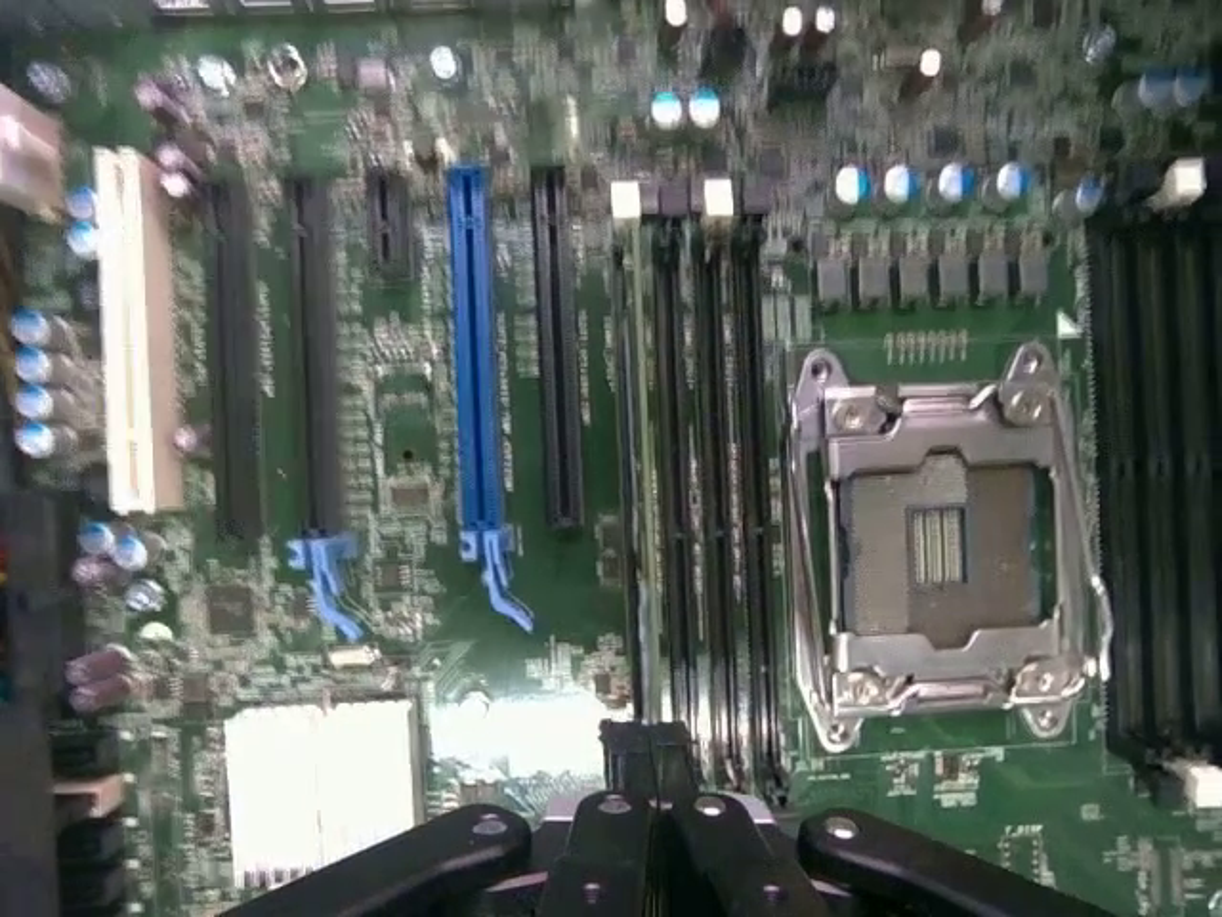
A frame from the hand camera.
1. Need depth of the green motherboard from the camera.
~191 mm
